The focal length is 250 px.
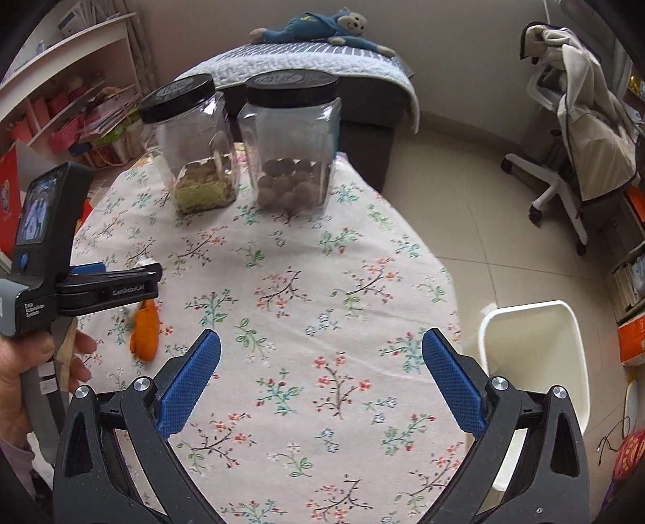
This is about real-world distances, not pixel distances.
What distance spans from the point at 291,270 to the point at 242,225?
0.089 meters

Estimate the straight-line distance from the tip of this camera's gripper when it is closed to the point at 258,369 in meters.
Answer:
0.109

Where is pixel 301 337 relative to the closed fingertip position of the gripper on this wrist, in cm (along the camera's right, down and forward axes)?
(-2.1, 3.1, 9.0)

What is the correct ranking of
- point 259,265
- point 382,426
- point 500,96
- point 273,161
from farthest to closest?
point 500,96 > point 259,265 > point 273,161 > point 382,426

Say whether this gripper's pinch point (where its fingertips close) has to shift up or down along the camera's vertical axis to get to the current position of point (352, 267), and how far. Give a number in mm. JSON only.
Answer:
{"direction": "up", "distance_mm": 32}

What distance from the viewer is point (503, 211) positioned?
2.326ft

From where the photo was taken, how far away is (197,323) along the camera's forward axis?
221 millimetres

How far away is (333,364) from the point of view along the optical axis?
207mm

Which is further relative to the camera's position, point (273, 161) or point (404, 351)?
point (273, 161)

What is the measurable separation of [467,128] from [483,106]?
0.498 ft

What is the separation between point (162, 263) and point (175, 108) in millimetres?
178

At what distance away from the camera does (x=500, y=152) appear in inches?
37.61

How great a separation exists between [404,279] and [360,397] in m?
0.129

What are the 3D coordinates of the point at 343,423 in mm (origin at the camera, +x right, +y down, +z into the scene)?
(17, 135, 178)

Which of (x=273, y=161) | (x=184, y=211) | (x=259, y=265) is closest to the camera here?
(x=273, y=161)

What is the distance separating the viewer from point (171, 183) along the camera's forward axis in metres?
0.259

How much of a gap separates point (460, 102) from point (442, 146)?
0.879 ft

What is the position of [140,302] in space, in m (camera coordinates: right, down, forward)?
(-0.194, 0.042, 0.211)

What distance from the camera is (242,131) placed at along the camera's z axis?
21.6 centimetres

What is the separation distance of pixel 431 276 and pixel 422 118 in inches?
40.49

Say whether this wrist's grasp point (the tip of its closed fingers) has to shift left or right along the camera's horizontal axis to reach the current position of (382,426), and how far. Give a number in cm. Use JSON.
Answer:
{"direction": "right", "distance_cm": 5.0}

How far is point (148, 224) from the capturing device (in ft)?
0.941

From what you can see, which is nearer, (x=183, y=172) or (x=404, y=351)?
(x=404, y=351)

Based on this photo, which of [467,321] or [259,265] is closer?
[259,265]

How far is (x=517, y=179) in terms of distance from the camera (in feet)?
2.747

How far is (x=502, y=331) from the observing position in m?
0.268

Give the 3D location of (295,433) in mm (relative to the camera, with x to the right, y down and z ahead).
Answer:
(-23, 142, 172)
